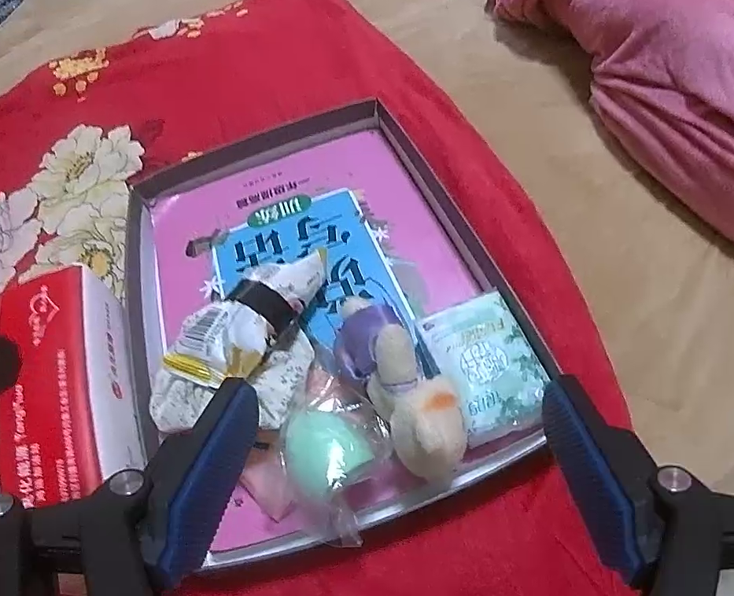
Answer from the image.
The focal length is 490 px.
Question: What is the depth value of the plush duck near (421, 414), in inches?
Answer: Looks like 8.1 in.

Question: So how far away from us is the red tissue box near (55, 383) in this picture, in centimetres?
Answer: Roughly 21.1 cm.

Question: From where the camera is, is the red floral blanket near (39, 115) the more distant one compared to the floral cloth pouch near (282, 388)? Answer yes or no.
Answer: Yes.

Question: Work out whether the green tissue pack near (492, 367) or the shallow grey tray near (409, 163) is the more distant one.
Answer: I think the shallow grey tray.

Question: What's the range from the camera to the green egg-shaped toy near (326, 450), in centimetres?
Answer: It's roughly 21.5 cm from the lens.

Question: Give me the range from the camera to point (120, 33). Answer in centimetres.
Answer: Around 64.4 cm.

